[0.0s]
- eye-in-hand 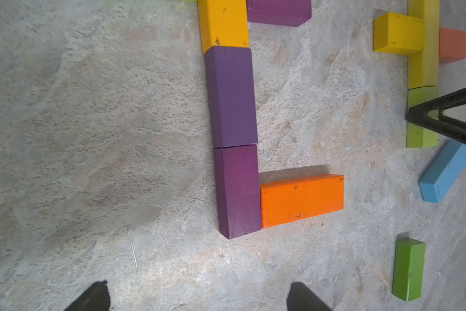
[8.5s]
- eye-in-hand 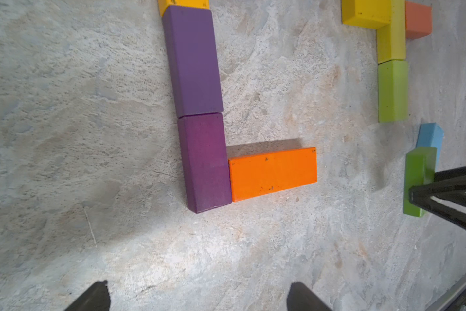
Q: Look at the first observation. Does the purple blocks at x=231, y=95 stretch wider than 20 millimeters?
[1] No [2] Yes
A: 2
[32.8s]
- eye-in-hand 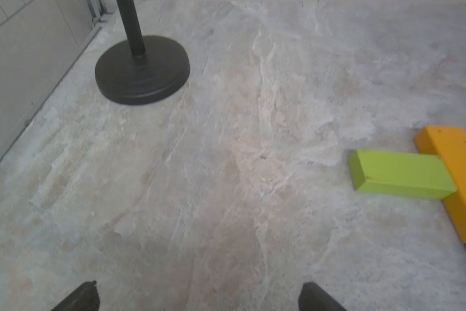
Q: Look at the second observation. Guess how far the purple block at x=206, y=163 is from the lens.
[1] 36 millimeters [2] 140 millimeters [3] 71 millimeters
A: 2
